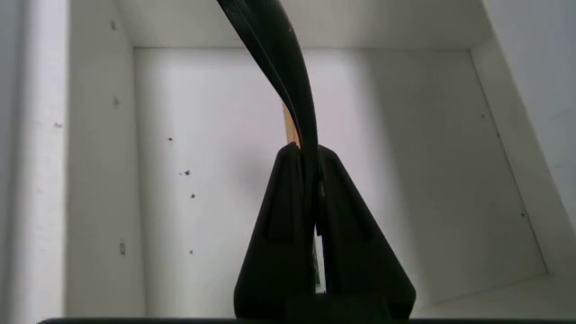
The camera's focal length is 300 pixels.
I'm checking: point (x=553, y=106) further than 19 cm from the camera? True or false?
false

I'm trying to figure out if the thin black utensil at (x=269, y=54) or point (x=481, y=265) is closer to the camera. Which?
the thin black utensil at (x=269, y=54)

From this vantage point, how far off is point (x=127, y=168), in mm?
216 mm

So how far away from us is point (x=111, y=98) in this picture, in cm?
19.2 cm

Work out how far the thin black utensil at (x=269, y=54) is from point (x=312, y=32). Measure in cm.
22.7 cm

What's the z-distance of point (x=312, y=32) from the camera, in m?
0.297 m

